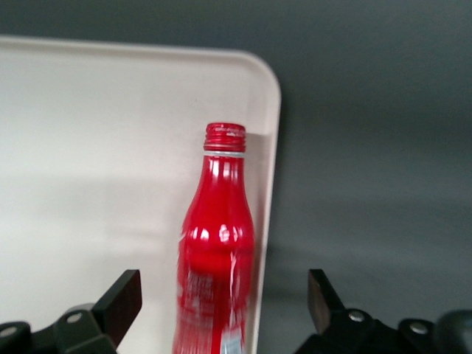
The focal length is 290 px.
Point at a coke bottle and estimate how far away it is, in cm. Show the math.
Location: (215, 276)
Opposite edges: (182, 237), (253, 241)
Size in the image = sqrt((253 - 182)^2 + (241 - 237)^2) = 71 px
Actual size ≈ 5.4 cm
Distance = focal length * actual size / size in the image = 290 * 5.4 / 71 = 22.1 cm
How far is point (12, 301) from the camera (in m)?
0.255
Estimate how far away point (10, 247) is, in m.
0.254
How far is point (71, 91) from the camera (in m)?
0.248
